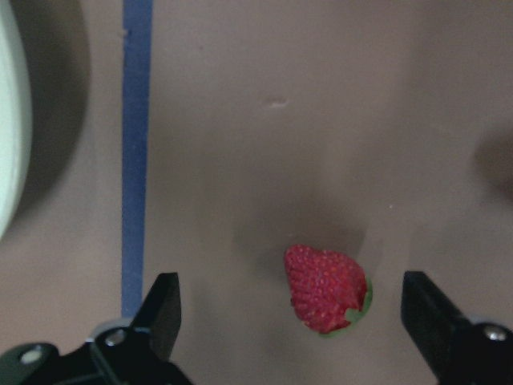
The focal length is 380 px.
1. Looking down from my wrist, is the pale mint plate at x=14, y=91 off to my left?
Yes.
